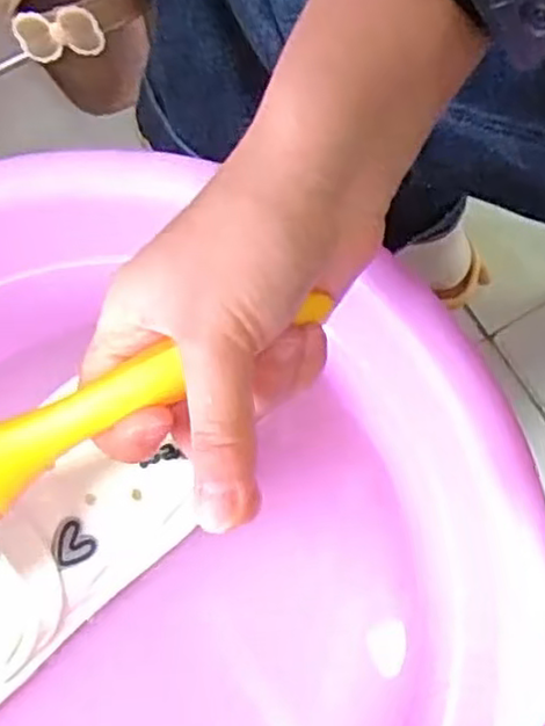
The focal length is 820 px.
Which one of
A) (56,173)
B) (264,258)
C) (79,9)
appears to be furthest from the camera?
(79,9)

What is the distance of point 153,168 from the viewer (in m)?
0.401

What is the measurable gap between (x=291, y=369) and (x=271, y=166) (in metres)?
0.064

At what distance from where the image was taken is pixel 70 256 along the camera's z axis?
44.8cm

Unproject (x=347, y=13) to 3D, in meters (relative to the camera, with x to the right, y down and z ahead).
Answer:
(0.023, -0.107, 0.240)

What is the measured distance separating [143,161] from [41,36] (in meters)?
0.134

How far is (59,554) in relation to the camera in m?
0.405

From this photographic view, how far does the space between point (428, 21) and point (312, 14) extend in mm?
36

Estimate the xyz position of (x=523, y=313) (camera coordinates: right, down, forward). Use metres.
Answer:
(0.218, -0.043, 0.694)

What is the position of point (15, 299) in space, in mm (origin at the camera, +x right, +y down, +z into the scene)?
(-143, -37, 467)

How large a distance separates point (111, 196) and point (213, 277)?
198mm

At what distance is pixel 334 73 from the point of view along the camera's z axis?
0.756 ft

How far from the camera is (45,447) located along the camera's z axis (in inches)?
10.08

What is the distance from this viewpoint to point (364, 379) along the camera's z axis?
0.432 meters

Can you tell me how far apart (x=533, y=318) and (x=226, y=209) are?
0.522 m

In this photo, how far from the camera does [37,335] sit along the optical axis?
19.70 inches

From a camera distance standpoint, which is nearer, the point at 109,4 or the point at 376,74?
the point at 376,74

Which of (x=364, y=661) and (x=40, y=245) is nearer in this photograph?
(x=40, y=245)

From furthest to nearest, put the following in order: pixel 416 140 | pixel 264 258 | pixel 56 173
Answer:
pixel 56 173
pixel 416 140
pixel 264 258

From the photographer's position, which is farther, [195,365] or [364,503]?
[364,503]

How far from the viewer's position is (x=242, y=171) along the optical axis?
238mm

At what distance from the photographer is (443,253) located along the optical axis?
2.142 ft

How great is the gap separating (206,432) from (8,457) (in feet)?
0.198
